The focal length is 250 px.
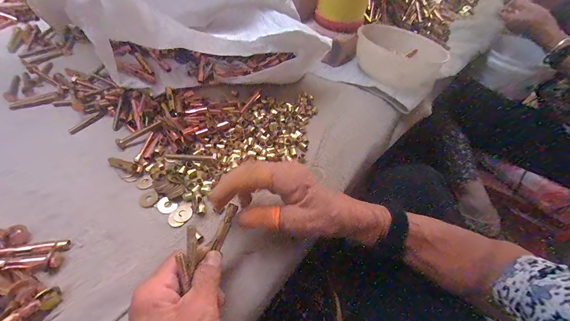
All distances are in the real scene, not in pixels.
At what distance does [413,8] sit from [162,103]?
1.851 ft

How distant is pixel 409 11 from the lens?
56.2 cm

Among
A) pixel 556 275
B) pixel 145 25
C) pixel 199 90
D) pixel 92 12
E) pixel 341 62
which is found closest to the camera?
pixel 556 275

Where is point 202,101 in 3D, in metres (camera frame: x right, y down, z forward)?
(-0.128, -0.092, 0.394)

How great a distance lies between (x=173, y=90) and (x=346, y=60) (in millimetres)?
300

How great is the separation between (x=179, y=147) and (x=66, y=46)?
1.115ft

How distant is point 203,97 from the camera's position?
1.316 ft

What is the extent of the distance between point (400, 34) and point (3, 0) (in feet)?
2.643

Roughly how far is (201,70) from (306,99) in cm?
18.4

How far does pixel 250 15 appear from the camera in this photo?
38.4 centimetres

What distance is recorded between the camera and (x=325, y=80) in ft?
1.565

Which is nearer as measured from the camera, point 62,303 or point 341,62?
point 62,303

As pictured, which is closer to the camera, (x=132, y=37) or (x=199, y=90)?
(x=132, y=37)

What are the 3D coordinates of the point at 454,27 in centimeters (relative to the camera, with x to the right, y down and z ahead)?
(46.5, -36.5, 69.7)

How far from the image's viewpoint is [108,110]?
14.66 inches

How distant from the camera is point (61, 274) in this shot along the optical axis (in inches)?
9.48

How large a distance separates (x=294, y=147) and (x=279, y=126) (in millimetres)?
40

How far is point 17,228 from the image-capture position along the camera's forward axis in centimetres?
25.2

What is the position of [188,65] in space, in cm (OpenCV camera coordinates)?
(-16.4, -16.2, 43.3)

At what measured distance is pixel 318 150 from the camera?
0.361 metres

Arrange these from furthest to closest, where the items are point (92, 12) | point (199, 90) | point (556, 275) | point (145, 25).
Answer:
point (199, 90), point (145, 25), point (92, 12), point (556, 275)

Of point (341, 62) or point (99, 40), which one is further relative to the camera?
point (341, 62)

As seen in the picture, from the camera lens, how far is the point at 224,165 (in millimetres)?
324
